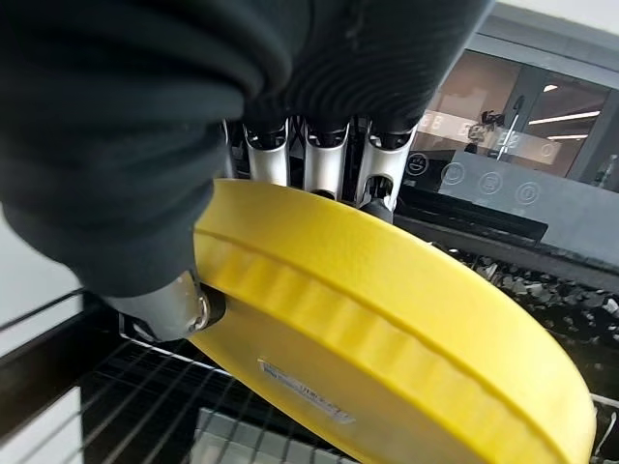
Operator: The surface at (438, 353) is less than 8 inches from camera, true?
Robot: Yes
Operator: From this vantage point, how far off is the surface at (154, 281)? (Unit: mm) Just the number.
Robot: 75
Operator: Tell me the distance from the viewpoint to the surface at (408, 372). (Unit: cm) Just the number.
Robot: 7.9
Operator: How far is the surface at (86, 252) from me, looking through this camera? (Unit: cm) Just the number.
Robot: 6.1
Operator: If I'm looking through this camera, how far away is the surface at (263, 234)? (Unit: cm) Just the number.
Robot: 9.4
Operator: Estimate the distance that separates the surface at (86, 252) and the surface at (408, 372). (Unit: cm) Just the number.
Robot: 7.9
